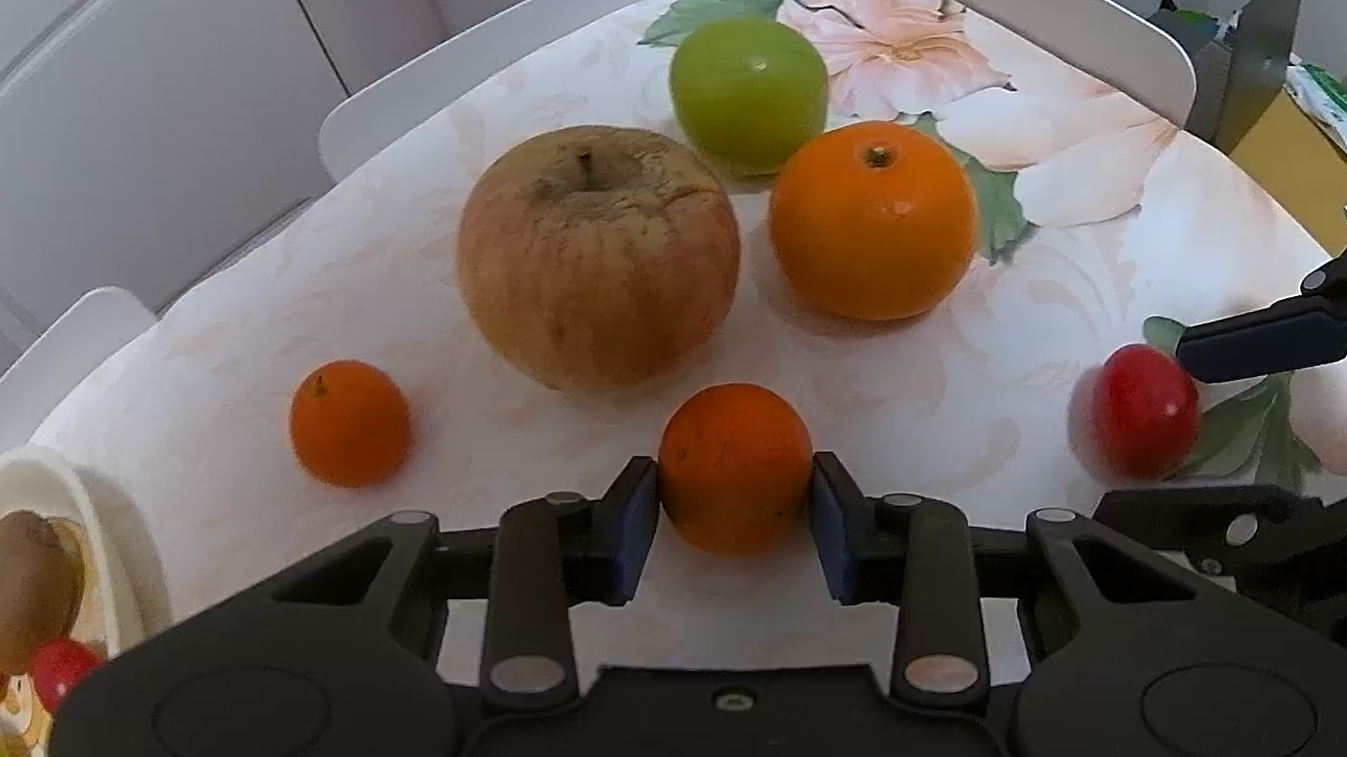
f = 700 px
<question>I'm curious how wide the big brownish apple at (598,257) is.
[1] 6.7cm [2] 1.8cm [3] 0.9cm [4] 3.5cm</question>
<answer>1</answer>
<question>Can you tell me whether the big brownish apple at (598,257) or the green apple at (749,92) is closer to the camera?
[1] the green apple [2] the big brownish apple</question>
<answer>2</answer>
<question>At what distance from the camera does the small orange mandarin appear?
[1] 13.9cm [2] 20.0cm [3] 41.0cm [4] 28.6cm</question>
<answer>1</answer>
